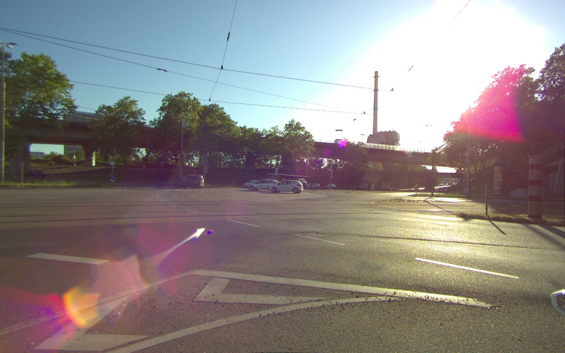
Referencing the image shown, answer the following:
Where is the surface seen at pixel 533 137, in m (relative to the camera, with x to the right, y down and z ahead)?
(48.31, -7.58, 56.17)

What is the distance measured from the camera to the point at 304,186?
3284 centimetres

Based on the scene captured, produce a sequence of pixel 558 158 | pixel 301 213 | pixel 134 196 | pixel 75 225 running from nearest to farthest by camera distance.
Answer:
pixel 75 225, pixel 301 213, pixel 134 196, pixel 558 158

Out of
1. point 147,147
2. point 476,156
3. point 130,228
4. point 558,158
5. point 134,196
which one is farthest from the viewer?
point 476,156

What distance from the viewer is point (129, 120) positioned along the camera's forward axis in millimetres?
60731

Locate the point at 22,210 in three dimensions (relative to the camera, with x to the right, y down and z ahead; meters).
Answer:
(-9.31, 1.09, 10.28)

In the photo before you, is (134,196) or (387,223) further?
(134,196)

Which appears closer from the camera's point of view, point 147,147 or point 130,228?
point 130,228

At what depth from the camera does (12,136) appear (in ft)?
121

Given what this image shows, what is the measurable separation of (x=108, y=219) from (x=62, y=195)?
37.7 feet

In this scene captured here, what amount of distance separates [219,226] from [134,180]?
5549cm

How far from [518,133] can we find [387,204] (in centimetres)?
5370

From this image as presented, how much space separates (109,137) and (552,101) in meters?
76.3

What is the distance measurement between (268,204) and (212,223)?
6066mm

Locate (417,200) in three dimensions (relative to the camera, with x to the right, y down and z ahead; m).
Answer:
(8.53, 1.35, 18.65)

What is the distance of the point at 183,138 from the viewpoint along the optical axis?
56014 mm

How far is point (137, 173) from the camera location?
70.4 m

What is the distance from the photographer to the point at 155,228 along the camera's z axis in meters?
7.38

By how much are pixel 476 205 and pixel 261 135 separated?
2169 inches

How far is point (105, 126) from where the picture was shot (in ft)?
194

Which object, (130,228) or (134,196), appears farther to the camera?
(134,196)

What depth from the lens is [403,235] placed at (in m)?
7.43

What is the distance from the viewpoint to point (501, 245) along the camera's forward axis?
655 centimetres
